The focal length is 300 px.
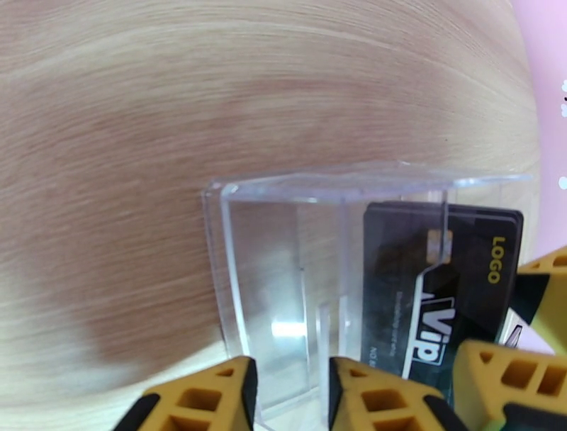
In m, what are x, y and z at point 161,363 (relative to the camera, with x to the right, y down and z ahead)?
(-0.045, 0.051, 0.092)

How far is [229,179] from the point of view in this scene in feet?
0.312

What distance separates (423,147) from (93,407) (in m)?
0.197

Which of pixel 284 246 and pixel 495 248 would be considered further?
pixel 284 246

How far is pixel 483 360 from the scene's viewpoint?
0.069 metres

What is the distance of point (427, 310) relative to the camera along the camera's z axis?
93 millimetres

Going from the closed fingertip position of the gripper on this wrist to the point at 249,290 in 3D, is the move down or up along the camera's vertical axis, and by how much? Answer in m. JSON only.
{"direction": "up", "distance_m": 0.024}

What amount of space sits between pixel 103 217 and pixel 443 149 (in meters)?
0.171

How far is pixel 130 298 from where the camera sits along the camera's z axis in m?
0.084

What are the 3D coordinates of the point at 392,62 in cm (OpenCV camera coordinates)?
(5.2, -7.8, 12.4)

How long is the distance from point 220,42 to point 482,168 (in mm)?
201

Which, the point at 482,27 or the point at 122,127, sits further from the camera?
the point at 482,27

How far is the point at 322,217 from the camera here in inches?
4.56

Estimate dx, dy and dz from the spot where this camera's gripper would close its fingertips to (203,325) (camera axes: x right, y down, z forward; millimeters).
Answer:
(-31, -12, 8)

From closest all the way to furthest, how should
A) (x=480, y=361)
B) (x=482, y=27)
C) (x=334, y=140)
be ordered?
(x=480, y=361) < (x=334, y=140) < (x=482, y=27)

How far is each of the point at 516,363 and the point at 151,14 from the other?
0.155m

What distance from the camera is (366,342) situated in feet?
0.366

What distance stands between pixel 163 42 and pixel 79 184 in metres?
0.051

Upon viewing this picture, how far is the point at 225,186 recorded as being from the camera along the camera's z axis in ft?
0.311

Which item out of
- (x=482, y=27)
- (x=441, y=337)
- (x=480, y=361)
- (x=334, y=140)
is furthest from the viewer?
(x=482, y=27)

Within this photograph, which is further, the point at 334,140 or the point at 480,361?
the point at 334,140

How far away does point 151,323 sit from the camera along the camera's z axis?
88 millimetres

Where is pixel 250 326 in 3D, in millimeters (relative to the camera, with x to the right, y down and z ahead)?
(-13, 39, 108)

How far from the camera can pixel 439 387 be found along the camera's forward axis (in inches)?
3.62

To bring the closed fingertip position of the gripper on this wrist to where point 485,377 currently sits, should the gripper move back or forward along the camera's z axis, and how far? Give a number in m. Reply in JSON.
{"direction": "back", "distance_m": 0.031}

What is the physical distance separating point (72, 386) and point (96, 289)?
1.76 inches

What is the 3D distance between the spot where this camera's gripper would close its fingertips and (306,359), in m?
0.038
